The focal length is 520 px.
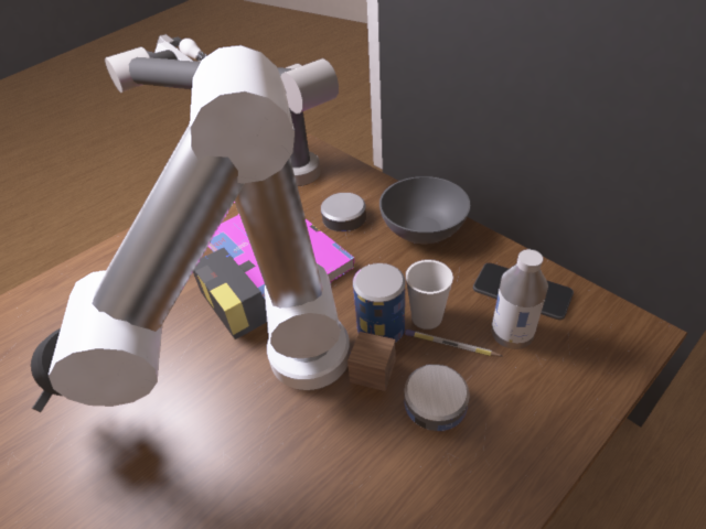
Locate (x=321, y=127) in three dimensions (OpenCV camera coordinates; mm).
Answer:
(-150, -653, 2466)

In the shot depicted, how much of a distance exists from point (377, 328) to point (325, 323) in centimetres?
11.8

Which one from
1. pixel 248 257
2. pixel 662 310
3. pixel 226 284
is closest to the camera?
pixel 226 284

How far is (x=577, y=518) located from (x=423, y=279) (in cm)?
76.7

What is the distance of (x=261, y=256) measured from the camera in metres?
0.587

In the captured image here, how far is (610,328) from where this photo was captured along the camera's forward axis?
778 millimetres

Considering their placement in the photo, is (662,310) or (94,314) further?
(662,310)

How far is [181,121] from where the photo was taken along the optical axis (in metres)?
2.592

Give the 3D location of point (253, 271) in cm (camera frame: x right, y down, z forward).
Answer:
(-17.0, 1.2, 88.2)

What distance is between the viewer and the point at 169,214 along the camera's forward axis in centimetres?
46.9

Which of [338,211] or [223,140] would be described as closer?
[223,140]

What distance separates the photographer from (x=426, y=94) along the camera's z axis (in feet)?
4.086

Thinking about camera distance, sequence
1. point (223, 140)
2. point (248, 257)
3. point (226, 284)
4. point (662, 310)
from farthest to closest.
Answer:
point (662, 310) > point (248, 257) > point (226, 284) > point (223, 140)

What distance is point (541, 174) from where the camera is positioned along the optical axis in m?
1.122

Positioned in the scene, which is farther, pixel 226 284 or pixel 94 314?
pixel 226 284

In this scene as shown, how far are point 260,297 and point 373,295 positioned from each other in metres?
0.186

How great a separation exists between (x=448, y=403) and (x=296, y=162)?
60.8 centimetres

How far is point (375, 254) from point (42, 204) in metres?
1.829

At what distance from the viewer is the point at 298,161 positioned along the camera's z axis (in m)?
1.066

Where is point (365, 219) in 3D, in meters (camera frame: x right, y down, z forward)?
(0.024, -0.085, 0.990)

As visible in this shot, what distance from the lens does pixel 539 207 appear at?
1.172 meters

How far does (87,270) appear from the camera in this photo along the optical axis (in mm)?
944

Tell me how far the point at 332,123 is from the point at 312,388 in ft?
6.387
